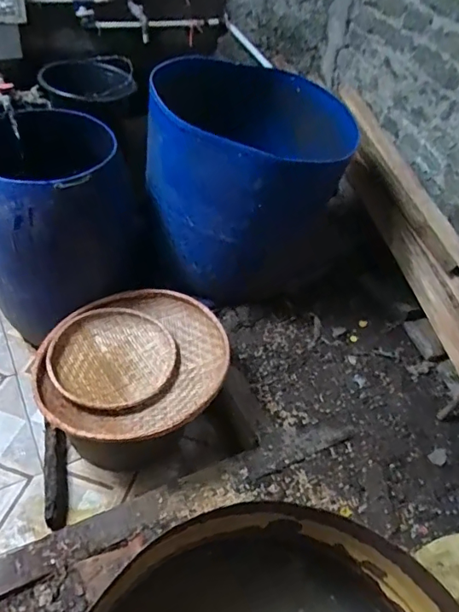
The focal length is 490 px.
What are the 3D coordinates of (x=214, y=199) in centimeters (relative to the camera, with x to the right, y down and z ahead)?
(-4.4, -31.4, 145.3)

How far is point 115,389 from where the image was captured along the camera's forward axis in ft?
4.710

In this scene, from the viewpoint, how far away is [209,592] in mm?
837

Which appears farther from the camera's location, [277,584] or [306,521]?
[277,584]

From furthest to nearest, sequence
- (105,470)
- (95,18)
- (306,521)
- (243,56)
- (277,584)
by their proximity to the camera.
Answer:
1. (243,56)
2. (95,18)
3. (105,470)
4. (277,584)
5. (306,521)

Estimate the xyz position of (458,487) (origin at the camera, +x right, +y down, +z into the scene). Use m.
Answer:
(0.684, 0.541, 1.467)

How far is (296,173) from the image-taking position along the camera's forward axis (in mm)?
1383

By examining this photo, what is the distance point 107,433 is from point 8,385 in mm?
654

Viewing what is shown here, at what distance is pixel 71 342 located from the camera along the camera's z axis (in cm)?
150.0

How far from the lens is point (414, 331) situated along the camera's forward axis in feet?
5.874

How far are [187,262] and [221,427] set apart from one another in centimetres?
55.1

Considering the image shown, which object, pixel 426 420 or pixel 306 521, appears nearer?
pixel 306 521

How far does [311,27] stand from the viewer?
205.7 cm

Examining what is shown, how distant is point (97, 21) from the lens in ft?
6.844

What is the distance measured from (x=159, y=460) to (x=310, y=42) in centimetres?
181.5

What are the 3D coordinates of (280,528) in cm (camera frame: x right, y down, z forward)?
(9.0, 39.4, 86.7)

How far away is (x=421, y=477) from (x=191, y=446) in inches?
27.76

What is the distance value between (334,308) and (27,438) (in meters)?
1.165

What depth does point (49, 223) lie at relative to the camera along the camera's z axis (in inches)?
53.77

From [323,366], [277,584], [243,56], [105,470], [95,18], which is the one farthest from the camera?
[243,56]

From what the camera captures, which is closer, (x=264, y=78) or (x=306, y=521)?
(x=306, y=521)

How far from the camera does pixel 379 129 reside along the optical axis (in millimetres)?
1937

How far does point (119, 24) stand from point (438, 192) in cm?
149.3
